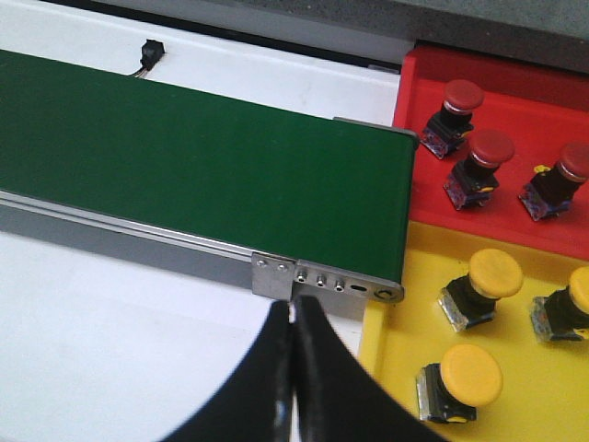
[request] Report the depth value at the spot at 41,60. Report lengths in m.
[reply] 0.434 meters.
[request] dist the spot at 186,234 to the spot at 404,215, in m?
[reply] 0.169 meters.
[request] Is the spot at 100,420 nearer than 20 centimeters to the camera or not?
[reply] No.
